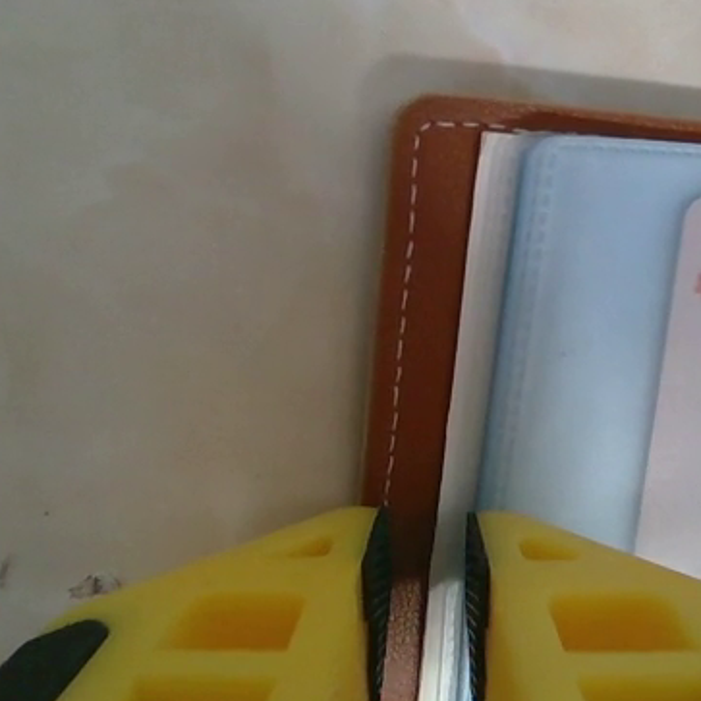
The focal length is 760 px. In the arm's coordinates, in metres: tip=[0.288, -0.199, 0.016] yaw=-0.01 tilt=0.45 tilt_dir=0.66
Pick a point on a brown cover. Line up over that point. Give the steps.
Brown cover: pixel (437, 138)
Spot straight below the gripper: (422, 538)
Offset right in the picture ≈ 0.002 m
Offset up in the picture ≈ 0.050 m
Picture right, in the arm's axes = (cos(yaw), sin(yaw)) = (cos(-0.01), sin(-0.01)) = (1.000, -0.010)
Picture up, in the arm's axes = (-sin(yaw), cos(yaw)) = (0.010, 1.000)
Move = offset right * picture right + offset up * picture up = 0.002 * (1.000, -0.010) + 0.050 * (0.010, 1.000) = (0.003, 0.050) m
Goal = tip + move = (0.288, -0.199) + (0.003, 0.050) = (0.291, -0.149) m
Length of the move = sqrt(0.003^2 + 0.050^2) = 0.050 m
Already lined up (within 0.02 m)? 0.050 >= 0.02, so no
